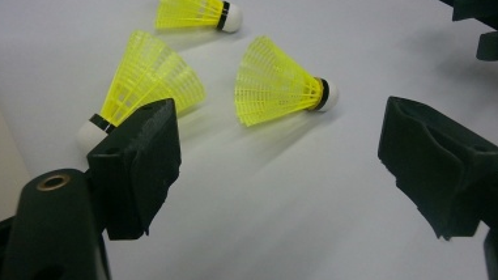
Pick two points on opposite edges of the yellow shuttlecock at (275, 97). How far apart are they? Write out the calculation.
Physical size ≈ 5.2 cm
Edges: (258, 122), (299, 65)
Size in the image = sqrt((299 - 258)^2 + (122 - 65)^2) = 70 px
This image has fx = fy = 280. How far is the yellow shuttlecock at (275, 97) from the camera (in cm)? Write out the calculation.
Depth = focal length * physical size / size in the image = 280 * 5.2 / 70 = 20.8 cm
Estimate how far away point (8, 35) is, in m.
0.239
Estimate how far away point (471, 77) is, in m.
0.319
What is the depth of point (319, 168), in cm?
21.1
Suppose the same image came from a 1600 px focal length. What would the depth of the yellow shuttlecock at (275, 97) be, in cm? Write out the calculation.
Depth = focal length * physical size / size in the image = 1600 * 5.2 / 70 = 118.9 cm
